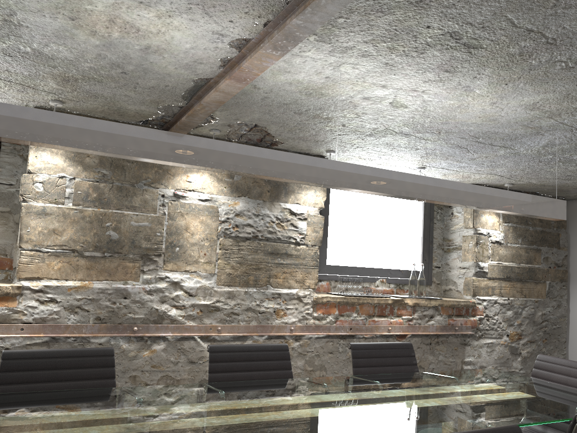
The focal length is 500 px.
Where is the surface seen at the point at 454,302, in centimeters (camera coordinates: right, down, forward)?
(146, 76, 441)

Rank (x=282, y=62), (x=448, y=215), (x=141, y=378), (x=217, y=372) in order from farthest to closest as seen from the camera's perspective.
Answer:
(x=448, y=215) → (x=141, y=378) → (x=217, y=372) → (x=282, y=62)

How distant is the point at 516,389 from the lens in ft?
8.53

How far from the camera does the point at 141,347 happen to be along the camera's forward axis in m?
3.22

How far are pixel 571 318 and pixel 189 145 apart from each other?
478 cm

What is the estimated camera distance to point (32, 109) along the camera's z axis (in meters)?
1.64

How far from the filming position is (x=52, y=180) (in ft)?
10.0

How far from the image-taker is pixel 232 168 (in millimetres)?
1946

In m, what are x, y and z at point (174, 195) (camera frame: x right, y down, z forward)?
(-0.77, -0.14, 3.37)

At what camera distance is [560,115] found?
264cm

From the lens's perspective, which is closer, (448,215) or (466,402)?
(466,402)

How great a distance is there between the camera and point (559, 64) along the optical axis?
6.65 feet

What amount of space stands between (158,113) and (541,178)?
10.5 feet

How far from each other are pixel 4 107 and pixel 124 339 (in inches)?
76.4

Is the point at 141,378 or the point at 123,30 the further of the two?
the point at 141,378

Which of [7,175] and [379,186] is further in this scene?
[7,175]

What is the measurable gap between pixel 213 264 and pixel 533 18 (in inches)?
96.4

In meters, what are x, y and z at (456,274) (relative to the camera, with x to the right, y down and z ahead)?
(1.59, 0.55, 4.74)

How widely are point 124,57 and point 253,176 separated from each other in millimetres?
820

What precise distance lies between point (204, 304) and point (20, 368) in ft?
4.53

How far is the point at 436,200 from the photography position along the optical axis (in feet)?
7.89

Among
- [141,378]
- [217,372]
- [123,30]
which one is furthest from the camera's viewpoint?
[141,378]

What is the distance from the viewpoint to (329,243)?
4358 millimetres
